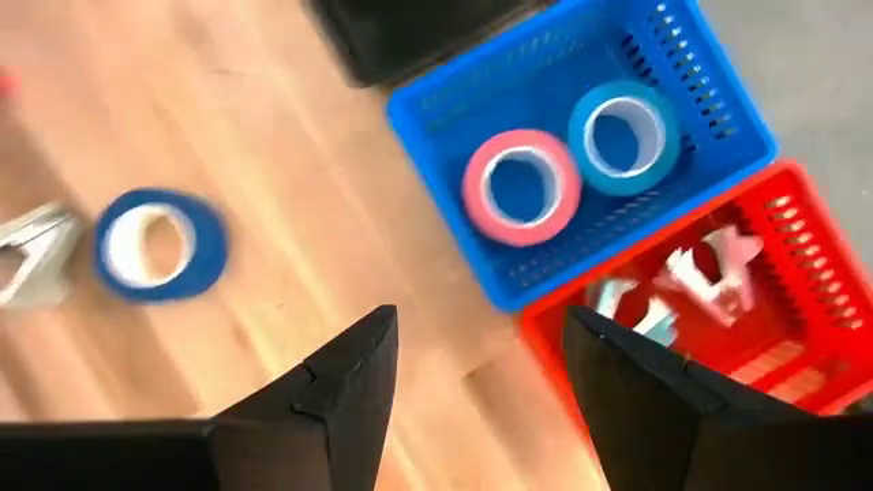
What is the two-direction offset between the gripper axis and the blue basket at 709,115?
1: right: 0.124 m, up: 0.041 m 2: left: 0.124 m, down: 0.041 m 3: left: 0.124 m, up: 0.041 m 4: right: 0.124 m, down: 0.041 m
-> 1
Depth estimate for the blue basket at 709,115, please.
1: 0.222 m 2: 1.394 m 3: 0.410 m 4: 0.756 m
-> 1
